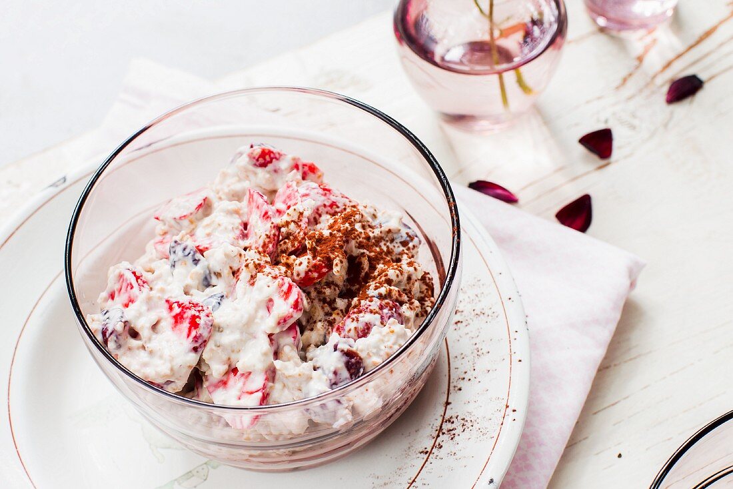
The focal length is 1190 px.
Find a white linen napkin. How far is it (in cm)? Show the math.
Pixel: (533, 254)
Edges: (132, 65), (599, 355)
Apparent span = √((599 - 132)² + (355 - 65)²) = 550 px
Physical span ≈ 21.7 cm
Depth = focal length · physical span / apparent span = 1190 · 21.7 / 550 = 47.0 cm
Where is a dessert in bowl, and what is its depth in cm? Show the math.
Pixel: (265, 273)
Edges: (72, 299), (459, 249)
Apparent span = √((459 - 72)² + (299 - 249)²) = 390 px
Physical span ≈ 13.3 cm
Depth = focal length · physical span / apparent span = 1190 · 13.3 / 390 = 40.6 cm
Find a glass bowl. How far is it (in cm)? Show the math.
Pixel: (349, 169)
Edges: (217, 96), (334, 457)
Apparent span = √((334 - 217)² + (457 - 96)²) = 379 px
Physical span ≈ 14.0 cm
Depth = focal length · physical span / apparent span = 1190 · 14.0 / 379 = 44.0 cm
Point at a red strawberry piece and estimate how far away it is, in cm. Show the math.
Pixel: (261, 224)
Edges: (254, 189), (270, 257)
Apparent span = √((270 - 254)² + (257 - 189)²) = 70 px
Physical span ≈ 2.4 cm
Depth = focal length · physical span / apparent span = 1190 · 2.4 / 70 = 40.8 cm
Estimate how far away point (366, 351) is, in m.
0.382
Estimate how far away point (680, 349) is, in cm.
46.8
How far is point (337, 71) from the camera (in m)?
0.577
